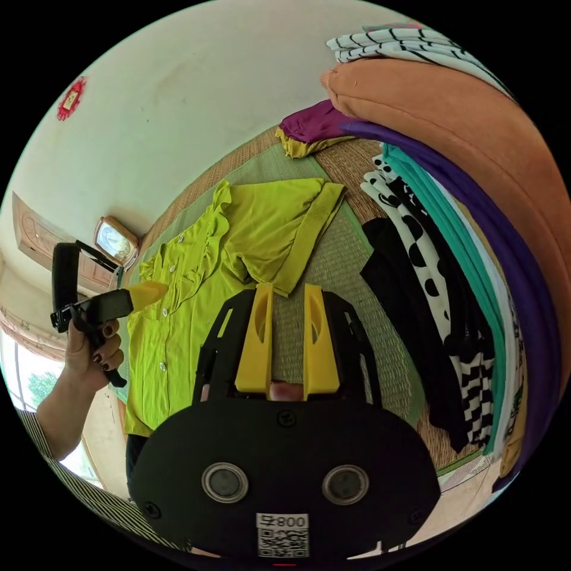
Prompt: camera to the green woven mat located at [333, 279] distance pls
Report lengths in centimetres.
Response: 16.6 cm

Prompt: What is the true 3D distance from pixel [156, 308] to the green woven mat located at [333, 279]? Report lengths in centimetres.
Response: 42.4 cm

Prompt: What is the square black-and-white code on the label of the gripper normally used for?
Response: Scanning to identify the device

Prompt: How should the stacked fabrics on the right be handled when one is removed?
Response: Support the stack and lift the items above before drawing one out, so that the folds stay neat.

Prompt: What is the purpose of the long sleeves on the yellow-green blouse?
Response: The blouse has short sleeves.

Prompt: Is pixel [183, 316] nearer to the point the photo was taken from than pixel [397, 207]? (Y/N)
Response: N

